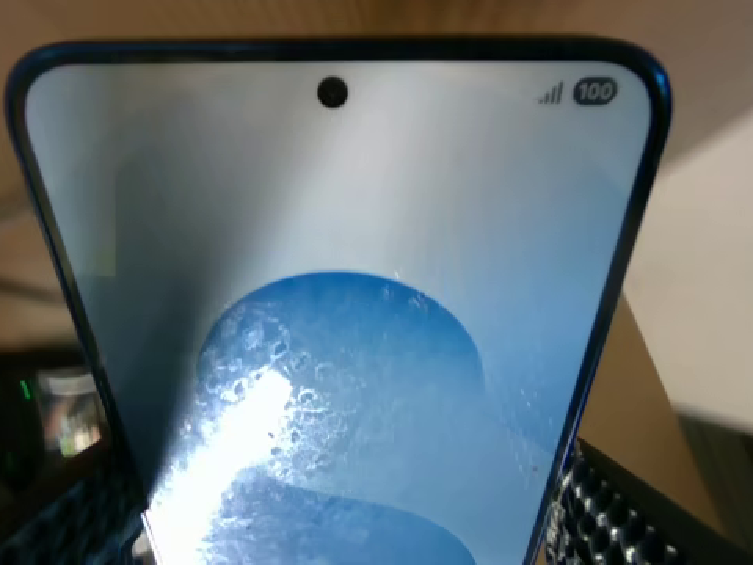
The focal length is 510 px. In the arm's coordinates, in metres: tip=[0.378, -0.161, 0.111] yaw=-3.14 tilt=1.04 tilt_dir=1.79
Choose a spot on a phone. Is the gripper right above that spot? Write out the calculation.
Phone: at (344, 316)
Spot straight below the gripper: (342, 463)
Offset right in the picture ≈ 0.009 m
Offset up in the picture ≈ 0.028 m
Picture right, in the arm's axes = (cos(yaw), sin(yaw)) = (cos(-3.14), sin(-3.14)) = (-1.000, -0.002)
Picture up, in the arm's axes = (-sin(yaw), cos(yaw)) = (0.002, -1.000)
Move = offset right · picture right + offset up · picture up = 0.009 · (-1.000, -0.002) + 0.028 · (0.002, -1.000) = (-0.009, -0.028) m
Target = tip + move = (0.378, -0.161) + (-0.009, -0.028) = (0.369, -0.189) m
Length of the move = √((-0.009)² + (-0.028)²) = 0.029 m
Lined up (within 0.02 m)? 0.029 ≥ 0.02, so no
